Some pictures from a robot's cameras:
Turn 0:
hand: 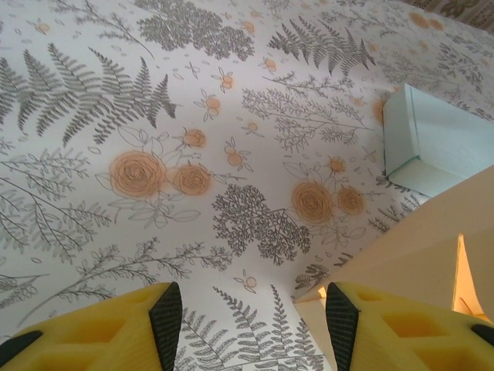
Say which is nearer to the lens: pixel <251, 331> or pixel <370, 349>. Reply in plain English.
Of pixel <251, 331> and pixel <370, 349>, the one in front from the camera's view is pixel <370, 349>.

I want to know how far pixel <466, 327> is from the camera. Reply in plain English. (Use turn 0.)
The depth of pixel <466, 327> is 6.2cm.

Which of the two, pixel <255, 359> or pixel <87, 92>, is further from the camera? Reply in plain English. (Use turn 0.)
Between pixel <255, 359> and pixel <87, 92>, the greater distance from the camera belongs to pixel <87, 92>.

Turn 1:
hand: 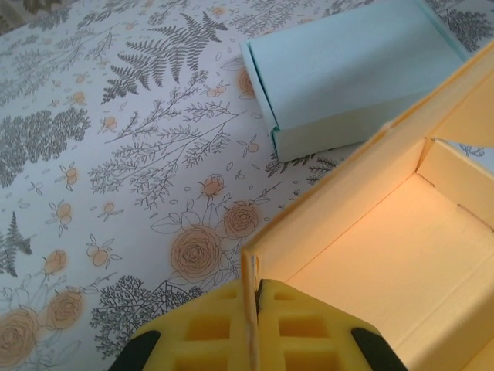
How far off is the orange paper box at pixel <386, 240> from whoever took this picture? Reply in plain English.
Measured from the camera, the orange paper box at pixel <386, 240> is 20.5cm away.

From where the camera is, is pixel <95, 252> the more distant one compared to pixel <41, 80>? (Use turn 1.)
No.

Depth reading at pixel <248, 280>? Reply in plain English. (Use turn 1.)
From where the picture was taken, pixel <248, 280> is about 8.6cm away.

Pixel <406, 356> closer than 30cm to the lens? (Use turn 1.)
Yes.

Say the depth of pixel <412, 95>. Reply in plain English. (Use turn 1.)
Pixel <412, 95> appears at a camera distance of 21.0cm.

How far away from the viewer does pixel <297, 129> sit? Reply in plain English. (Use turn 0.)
Pixel <297, 129> sits 29.9cm from the camera.

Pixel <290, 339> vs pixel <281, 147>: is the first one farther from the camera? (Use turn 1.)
No.

